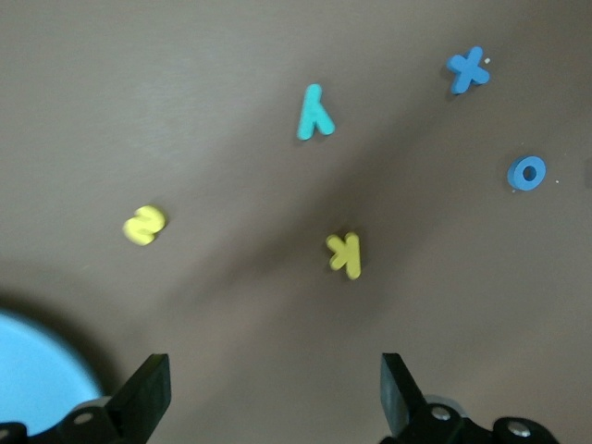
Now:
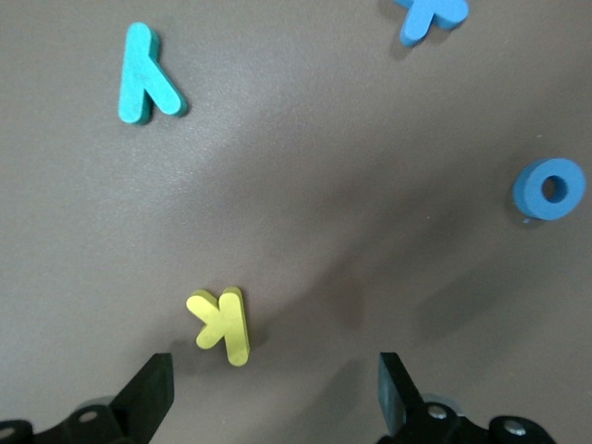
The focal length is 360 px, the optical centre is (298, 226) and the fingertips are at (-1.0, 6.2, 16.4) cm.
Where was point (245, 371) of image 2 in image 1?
[354, 284]
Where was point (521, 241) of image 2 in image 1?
[510, 202]
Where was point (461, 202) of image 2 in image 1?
[479, 181]
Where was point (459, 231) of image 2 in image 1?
[477, 198]
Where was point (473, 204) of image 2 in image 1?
[485, 182]
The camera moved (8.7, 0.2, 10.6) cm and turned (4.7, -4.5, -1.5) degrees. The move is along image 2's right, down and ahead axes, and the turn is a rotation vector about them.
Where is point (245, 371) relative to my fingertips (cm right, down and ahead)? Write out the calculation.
In image 1: (354, 284)
Lens distortion: small
Without the rotation = (354, 284) rotated by (-4.7, 4.5, 1.5) degrees = (383, 318)
Parallax in x = 383 − 245 = 138 px
Pixels from centre = 383 − 298 = 85 px
Depth = (focal length × move right − pixels from centre × move ahead) / parallax = (360 × 8.7 − 85 × 10.6) / 138 = (3132 − 901) / 138 = 2231 / 138 = 16.2 cm
Right of the camera = (x − centre x) × depth / focal length = (245 − 298) × 16.2 / 360 = -2.4 cm
Down from the camera = (y − centre y) × depth / focal length = (371 − 226) × 16.2 / 360 = 6.5 cm
Offset = (right, down, depth) − fingertips = (-2.4, 6.5, 16.2) − (-1.0, 6.2, 16.4) = (-1.4, 0.3, -0.2) cm
If I closed now, would that point be between the fingertips? yes
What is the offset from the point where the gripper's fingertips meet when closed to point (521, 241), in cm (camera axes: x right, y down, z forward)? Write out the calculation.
In image 1: (510, 202)
Lens distortion: small
Without the rotation = (510, 202) rotated by (-4.7, 4.5, 1.5) degrees = (550, 237)
Parallax in x = 550 − 521 = 29 px
Pixels from centre = 550 − 298 = 252 px
Depth = (focal length × move right − pixels from centre × move ahead) / parallax = (360 × 8.7 − 252 × 10.6) / 29 = (3132 − 2671.2) / 29 = 460.8 / 29 = 15.9 cm
Right of the camera = (x − centre x) × depth / focal length = (521 − 298) × 15.9 / 360 = 9.8 cm
Down from the camera = (y − centre y) × depth / focal length = (241 − 226) × 15.9 / 360 = 0.7 cm
Offset = (right, down, depth) − fingertips = (9.8, 0.7, 15.9) − (-1.0, 6.2, 16.4) = (10.8, -5.5, -0.5) cm
If I closed now, would that point be between the fingertips? no
